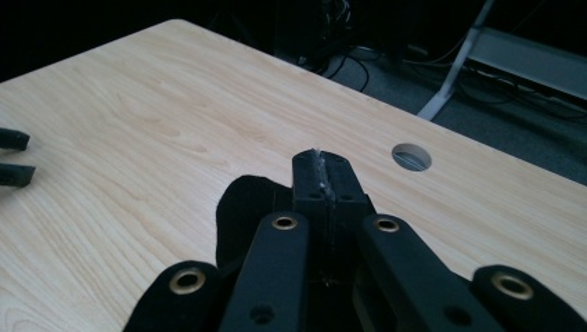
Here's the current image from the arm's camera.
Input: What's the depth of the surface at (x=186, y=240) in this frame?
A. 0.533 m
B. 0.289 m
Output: B
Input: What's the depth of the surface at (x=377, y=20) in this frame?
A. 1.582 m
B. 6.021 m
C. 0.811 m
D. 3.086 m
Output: A
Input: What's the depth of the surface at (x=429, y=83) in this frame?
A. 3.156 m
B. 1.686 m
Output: B
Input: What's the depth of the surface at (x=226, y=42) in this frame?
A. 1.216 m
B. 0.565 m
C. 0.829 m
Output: B
